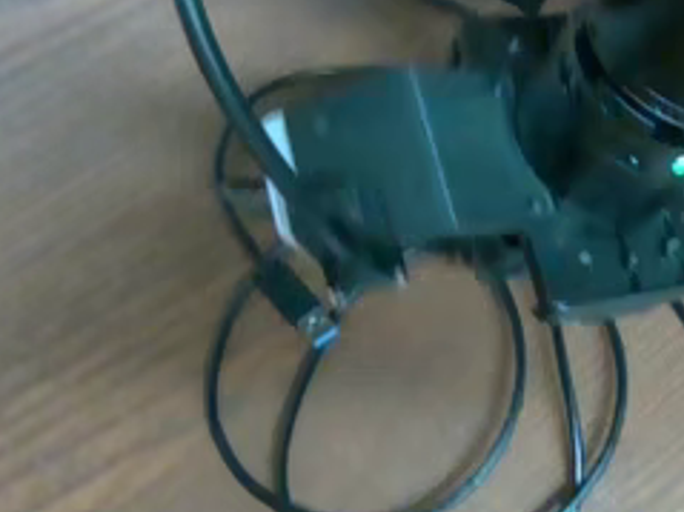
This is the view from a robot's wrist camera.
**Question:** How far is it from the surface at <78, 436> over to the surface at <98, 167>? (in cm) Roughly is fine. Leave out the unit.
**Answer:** 12

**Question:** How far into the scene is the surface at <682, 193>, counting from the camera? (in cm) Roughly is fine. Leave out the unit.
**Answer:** 29

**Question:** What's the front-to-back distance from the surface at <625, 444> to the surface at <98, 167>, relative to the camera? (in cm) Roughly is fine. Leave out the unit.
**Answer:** 8

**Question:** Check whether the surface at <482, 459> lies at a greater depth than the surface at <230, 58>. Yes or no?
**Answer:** no

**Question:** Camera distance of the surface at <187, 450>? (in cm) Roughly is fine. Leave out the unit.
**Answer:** 40

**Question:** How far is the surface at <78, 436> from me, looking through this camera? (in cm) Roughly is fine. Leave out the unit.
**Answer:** 41

